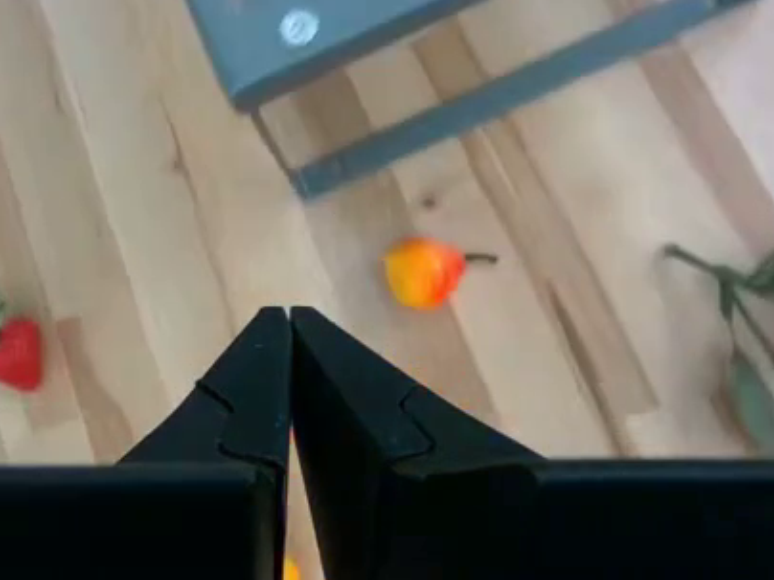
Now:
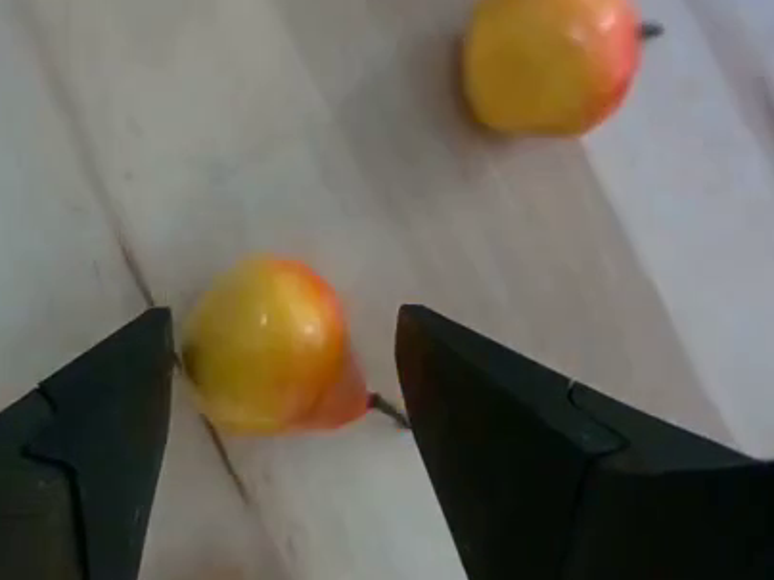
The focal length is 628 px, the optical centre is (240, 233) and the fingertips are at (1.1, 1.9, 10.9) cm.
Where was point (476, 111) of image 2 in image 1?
[393, 295]
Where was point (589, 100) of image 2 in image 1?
[430, 297]
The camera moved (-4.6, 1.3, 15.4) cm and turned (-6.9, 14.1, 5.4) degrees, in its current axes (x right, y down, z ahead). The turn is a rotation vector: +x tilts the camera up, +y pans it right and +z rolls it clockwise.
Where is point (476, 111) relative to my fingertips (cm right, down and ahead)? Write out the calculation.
In image 1: (393, 295)
Lens distortion: small
Without the rotation = (393, 295) rotated by (6.9, -14.1, -5.4) degrees = (237, 211)
Shift in x = 237 − 476 = -239 px
Pixels from centre = 237 − 240 = -3 px
Depth = (focal length × move right − pixels from centre × move ahead) / shift = (628 × (-4.6) − (-3) × 15.4) / (-239) = (-2888.8 − (-46.2)) / (-239) = -2842.6 / (-239) = 11.9 cm
Right of the camera = (x − centre x) × depth / focal length = (476 − 240) × 11.9 / 628 = 4.5 cm
Down from the camera = (y − centre y) × depth / focal length = (111 − 233) × 11.9 / 628 = -2.3 cm
Offset = (right, down, depth) − fingertips = (4.5, -2.3, 11.9) − (1.1, 1.9, 10.9) = (3.4, -4.2, 1.0) cm
Between the fingers? no
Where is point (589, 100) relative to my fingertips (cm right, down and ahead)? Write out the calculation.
In image 1: (430, 297)
Lens distortion: small
Without the rotation = (430, 297) rotated by (6.9, -14.1, -5.4) degrees = (271, 210)
Shift in x = 271 − 589 = -318 px
Pixels from centre = 271 − 240 = 31 px
Depth = (focal length × move right − pixels from centre × move ahead) / shift = (628 × (-4.6) − 31 × 15.4) / (-318) = (-2888.8 − 477.4) / (-318) = -3366.2 / (-318) = 10.6 cm
Right of the camera = (x − centre x) × depth / focal length = (589 − 240) × 10.6 / 628 = 5.9 cm
Down from the camera = (y − centre y) × depth / focal length = (100 − 233) × 10.6 / 628 = -2.2 cm
Offset = (right, down, depth) − fingertips = (5.9, -2.2, 10.6) − (1.1, 1.9, 10.9) = (4.8, -4.1, -0.3) cm
Between the fingers? no
